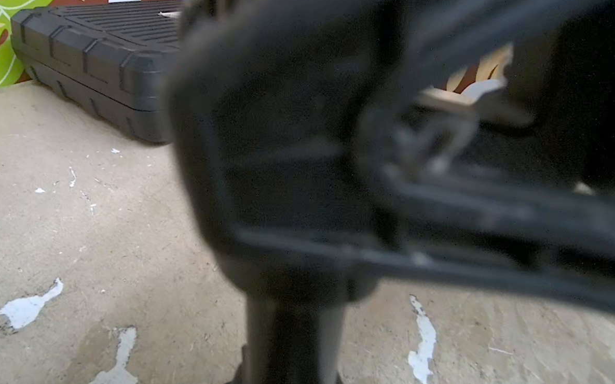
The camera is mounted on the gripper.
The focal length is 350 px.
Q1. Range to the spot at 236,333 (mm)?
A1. 185 millimeters

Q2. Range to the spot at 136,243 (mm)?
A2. 226 millimeters

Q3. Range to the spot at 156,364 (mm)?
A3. 167 millimeters

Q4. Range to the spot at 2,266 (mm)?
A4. 199 millimeters

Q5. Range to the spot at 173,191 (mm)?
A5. 276 millimeters

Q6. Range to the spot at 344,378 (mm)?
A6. 174 millimeters

